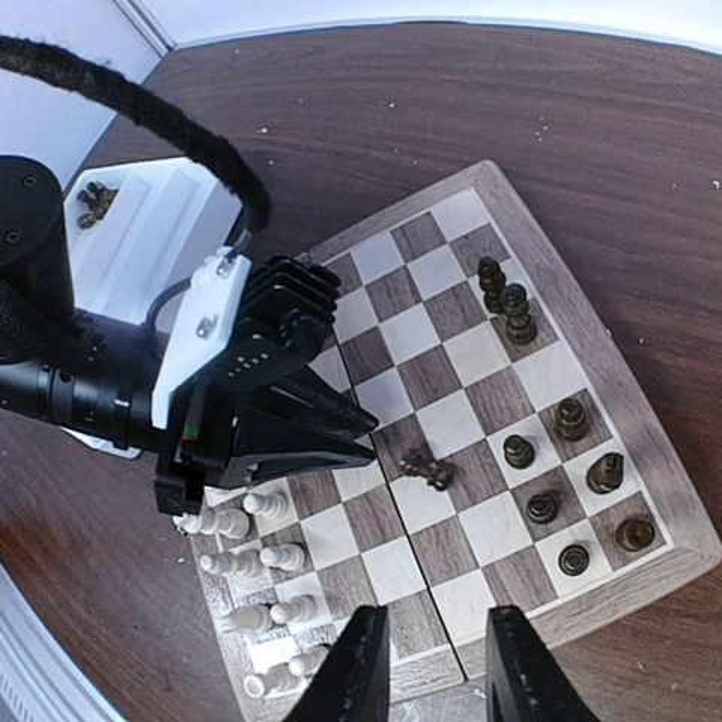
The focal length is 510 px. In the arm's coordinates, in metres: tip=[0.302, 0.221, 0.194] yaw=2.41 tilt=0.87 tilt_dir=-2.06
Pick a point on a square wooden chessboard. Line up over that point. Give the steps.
Square wooden chessboard: at (429, 361)
Going straight down, the gripper lands at: (527, 591)
Error right in the image: about -0.046 m
Error up in the image: about 0.128 m
Image right, in the arm's axes = (cos(yaw), sin(yaw)) = (cos(2.41), sin(2.41)) = (-0.744, 0.668)
Image up, in the arm's axes = (-sin(yaw), cos(yaw)) = (-0.668, -0.744)
Move = error right * image right + error up * image up = -0.046 * (-0.744, 0.668) + 0.128 * (-0.668, -0.744) = (-0.051, -0.126) m
Target = tip + move = (0.302, 0.221) + (-0.051, -0.126) = (0.251, 0.095) m
Length of the move = sqrt((-0.051)^2 + (-0.126)^2) = 0.136 m
Lined up before the move (within 0.02 m)? 0.136 >= 0.02, so no
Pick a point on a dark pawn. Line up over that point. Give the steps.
Dark pawn: at (519, 452)
Going straight down, the gripper lands at: (527, 591)
Error right in the image: about 0.002 m
Error up in the image: about 0.068 m
Image right, in the arm's axes = (cos(yaw), sin(yaw)) = (cos(2.41), sin(2.41)) = (-0.744, 0.668)
Image up, in the arm's axes = (-sin(yaw), cos(yaw)) = (-0.668, -0.744)
Move = error right * image right + error up * image up = 0.002 * (-0.744, 0.668) + 0.068 * (-0.668, -0.744) = (-0.047, -0.049) m
Target = tip + move = (0.302, 0.221) + (-0.047, -0.049) = (0.255, 0.172) m
Length of the move = sqrt((-0.047)^2 + (-0.049)^2) = 0.068 m
Lined up before the move (within 0.02 m)? 0.068 >= 0.02, so no
